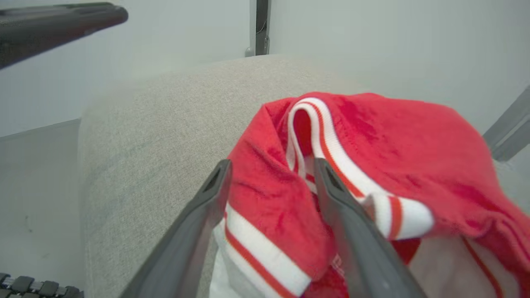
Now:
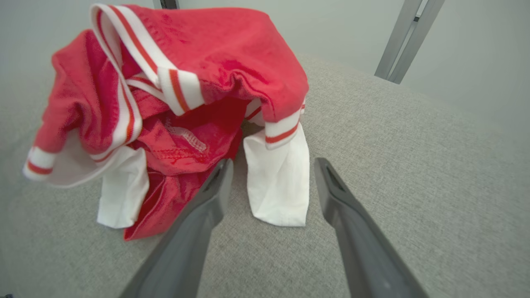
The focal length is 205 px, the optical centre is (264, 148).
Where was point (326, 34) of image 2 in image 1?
[416, 90]
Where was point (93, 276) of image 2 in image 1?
out of view
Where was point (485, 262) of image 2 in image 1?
out of view
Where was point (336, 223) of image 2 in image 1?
on the gripper
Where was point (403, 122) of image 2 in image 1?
out of view
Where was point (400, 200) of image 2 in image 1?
out of view
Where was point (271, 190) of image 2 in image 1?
out of view
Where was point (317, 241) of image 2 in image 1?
out of view
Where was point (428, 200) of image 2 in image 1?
out of view
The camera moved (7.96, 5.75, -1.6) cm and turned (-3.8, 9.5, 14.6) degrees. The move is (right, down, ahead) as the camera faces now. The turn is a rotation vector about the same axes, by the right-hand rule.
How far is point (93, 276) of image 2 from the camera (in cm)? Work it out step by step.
In image 1: out of view, so can't triangulate
Estimated depth ≈ 13.2 cm
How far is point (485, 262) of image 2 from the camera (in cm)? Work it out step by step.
In image 1: out of view, so can't triangulate
Estimated depth ≈ 13.2 cm
